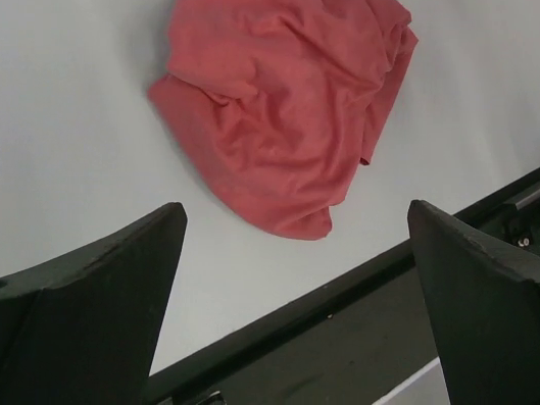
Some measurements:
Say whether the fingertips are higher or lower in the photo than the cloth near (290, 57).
lower
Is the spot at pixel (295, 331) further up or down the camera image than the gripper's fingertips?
down
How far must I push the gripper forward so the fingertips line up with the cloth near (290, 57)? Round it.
23 cm
